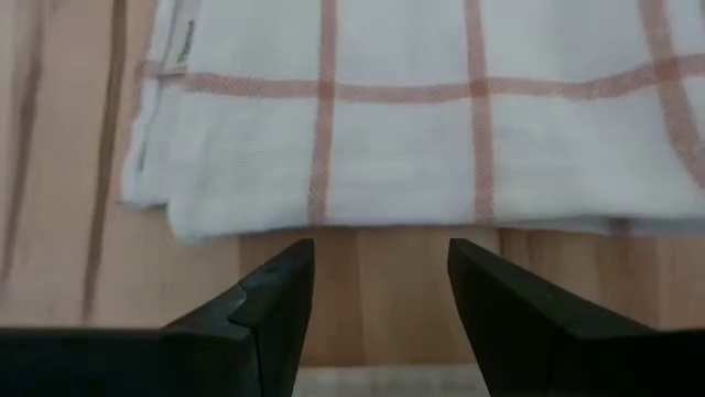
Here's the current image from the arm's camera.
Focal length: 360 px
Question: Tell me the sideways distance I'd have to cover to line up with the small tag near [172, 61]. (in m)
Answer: 0.079 m to the left

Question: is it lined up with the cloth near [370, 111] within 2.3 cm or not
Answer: No

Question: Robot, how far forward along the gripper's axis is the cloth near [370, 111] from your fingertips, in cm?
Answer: 3.5 cm

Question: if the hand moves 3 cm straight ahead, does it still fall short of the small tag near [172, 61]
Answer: Yes

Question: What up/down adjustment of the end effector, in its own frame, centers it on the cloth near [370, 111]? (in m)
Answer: 0.039 m up

